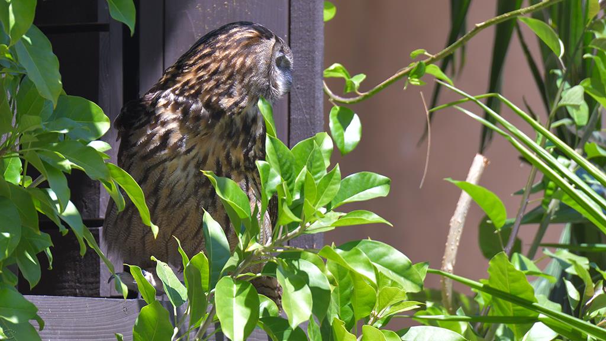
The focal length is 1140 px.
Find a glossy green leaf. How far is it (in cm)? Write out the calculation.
Location: (389, 263)
Endpoints: (350, 241), (422, 285)
Size in the image = √((422 - 350)² + (285 - 241)²) = 84 px
True size ≈ 11.7 cm
Distance = focal length · true size / size in the image = 1140 · 11.7 / 84 = 158.8 cm
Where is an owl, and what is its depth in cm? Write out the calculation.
Location: (197, 143)
Endpoints: (137, 264), (255, 24)
Size in the image = √((255 - 137)² + (264 - 24)²) = 267 px
True size ≈ 51.3 cm
Distance = focal length · true size / size in the image = 1140 · 51.3 / 267 = 219.0 cm
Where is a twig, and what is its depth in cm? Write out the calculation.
Location: (458, 229)
Endpoints: (445, 307), (477, 154)
Size in the image = √((477 - 445)² + (307 - 154)²) = 156 px
True size ≈ 34.5 cm
Distance = focal length · true size / size in the image = 1140 · 34.5 / 156 = 252.1 cm
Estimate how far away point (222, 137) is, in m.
2.173
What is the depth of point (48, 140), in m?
1.492
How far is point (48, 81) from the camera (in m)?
1.419
